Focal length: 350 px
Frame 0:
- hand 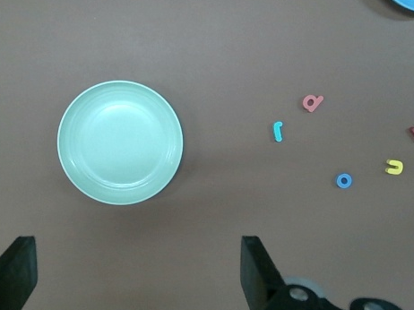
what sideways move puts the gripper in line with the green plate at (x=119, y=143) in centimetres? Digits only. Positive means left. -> 5.8
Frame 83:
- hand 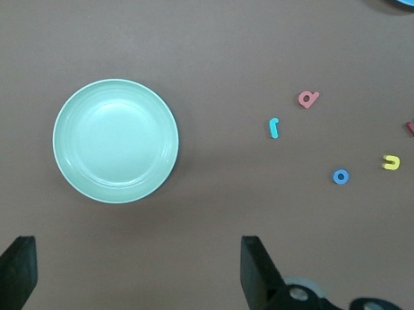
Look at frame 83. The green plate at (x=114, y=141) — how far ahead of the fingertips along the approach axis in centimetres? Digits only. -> 39.9
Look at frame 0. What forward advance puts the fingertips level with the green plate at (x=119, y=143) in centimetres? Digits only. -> 40.0
